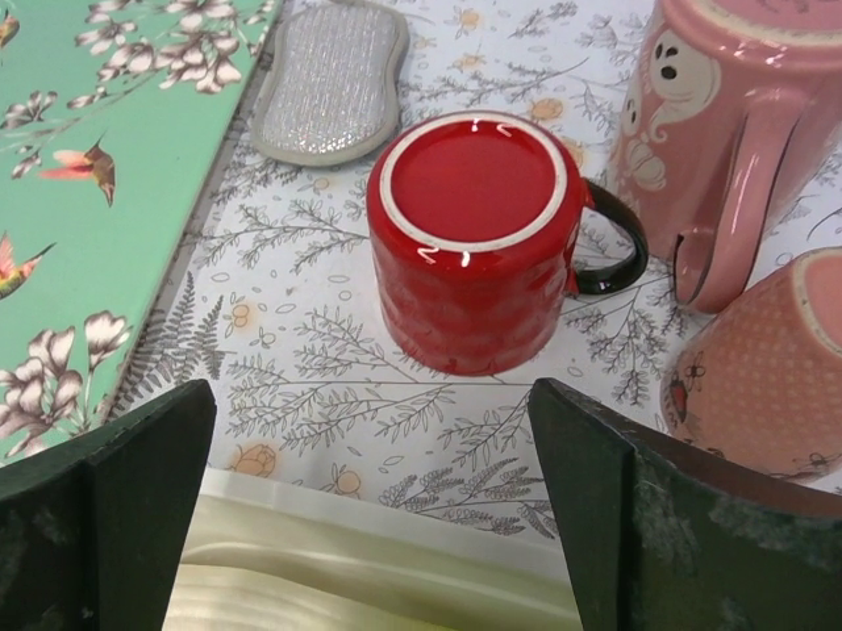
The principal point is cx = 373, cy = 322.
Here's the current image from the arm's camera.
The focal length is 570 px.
Q: Describe the salmon floral mug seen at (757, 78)'s position with the gripper's fingertips as the reference point: three values x, y, z in inches, camera axes x forward, y left, z up.
A: (1.7, -5.2, 4.0)
